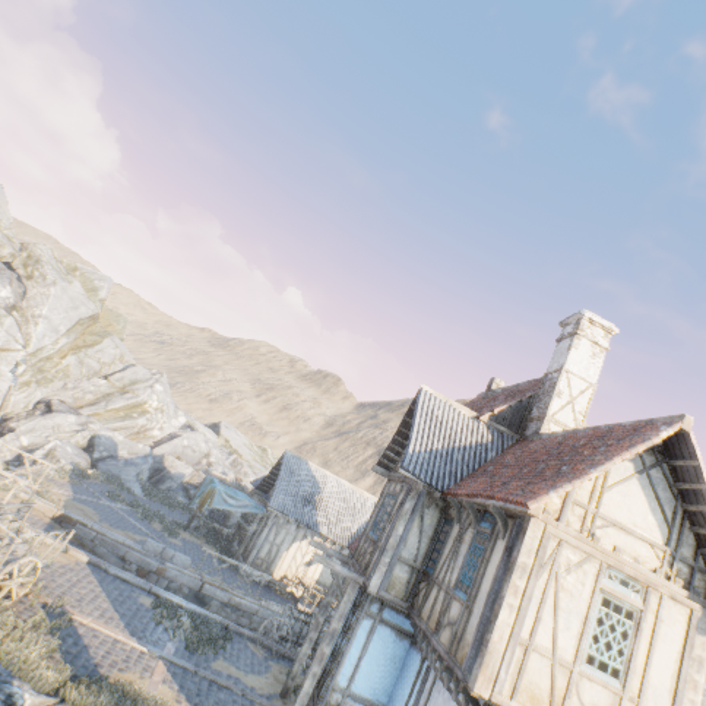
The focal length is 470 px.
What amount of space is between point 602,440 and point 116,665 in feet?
41.4

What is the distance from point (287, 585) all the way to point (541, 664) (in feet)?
67.6

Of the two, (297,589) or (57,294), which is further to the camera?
(57,294)

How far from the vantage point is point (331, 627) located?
13.0 metres

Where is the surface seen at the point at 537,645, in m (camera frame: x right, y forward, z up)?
(3.28, 8.42, -5.11)

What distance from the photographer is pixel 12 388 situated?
111 feet

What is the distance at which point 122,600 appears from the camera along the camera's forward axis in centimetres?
1590

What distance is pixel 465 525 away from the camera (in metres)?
11.5

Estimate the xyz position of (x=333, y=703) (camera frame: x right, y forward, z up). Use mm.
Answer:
(-387, 12520, -8725)

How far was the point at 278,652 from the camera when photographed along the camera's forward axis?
17.9 metres

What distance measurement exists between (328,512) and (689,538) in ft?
70.7

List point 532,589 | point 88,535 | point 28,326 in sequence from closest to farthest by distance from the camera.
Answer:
point 532,589
point 88,535
point 28,326

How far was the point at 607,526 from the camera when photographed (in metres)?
9.13

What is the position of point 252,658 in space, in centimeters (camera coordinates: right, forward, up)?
(-319, 1649, -994)

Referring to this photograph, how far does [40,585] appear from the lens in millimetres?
13626

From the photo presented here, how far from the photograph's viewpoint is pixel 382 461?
1738 cm

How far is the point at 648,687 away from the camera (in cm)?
848

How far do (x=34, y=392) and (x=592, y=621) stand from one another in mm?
37565

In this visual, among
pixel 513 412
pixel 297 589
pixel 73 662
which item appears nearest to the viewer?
pixel 73 662

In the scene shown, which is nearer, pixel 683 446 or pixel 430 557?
pixel 683 446

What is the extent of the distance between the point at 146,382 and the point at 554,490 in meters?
38.3

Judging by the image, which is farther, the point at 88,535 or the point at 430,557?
the point at 88,535

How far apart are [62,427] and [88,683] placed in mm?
27035
